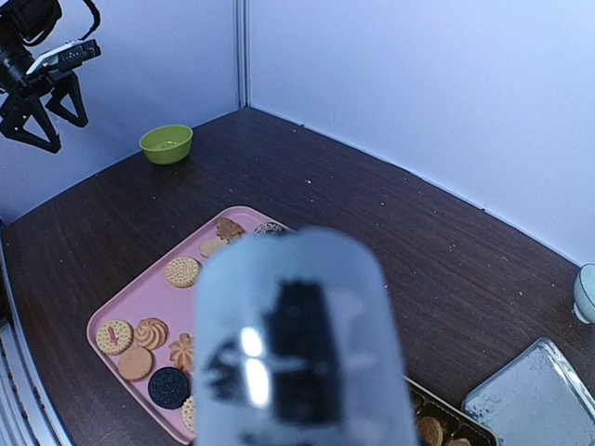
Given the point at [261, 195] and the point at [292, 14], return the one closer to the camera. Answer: point at [261, 195]
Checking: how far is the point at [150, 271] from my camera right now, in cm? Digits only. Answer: 38.9
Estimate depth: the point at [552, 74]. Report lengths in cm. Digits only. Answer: 36.2
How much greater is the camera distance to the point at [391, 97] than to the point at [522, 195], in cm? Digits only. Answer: 9.5
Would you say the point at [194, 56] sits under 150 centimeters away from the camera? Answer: Yes
